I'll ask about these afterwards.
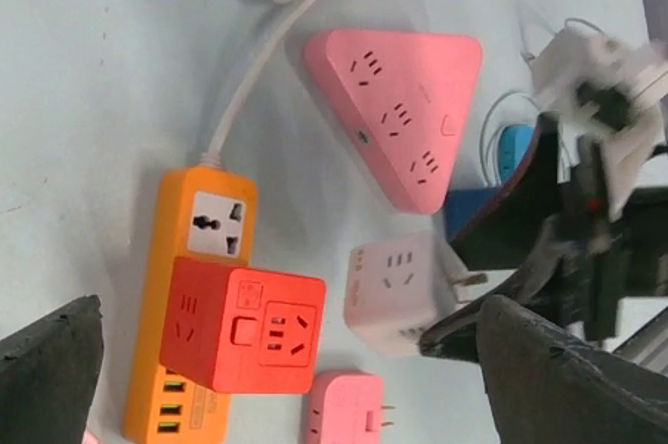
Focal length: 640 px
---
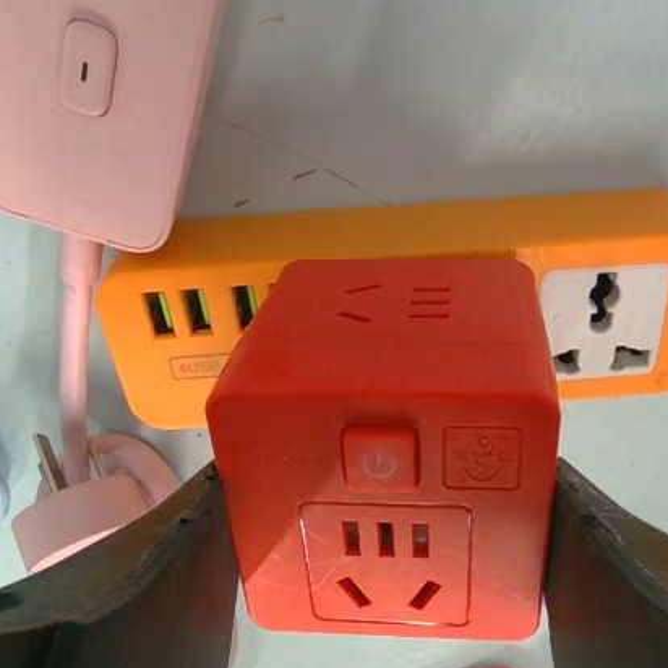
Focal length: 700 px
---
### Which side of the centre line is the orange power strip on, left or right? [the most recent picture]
Left

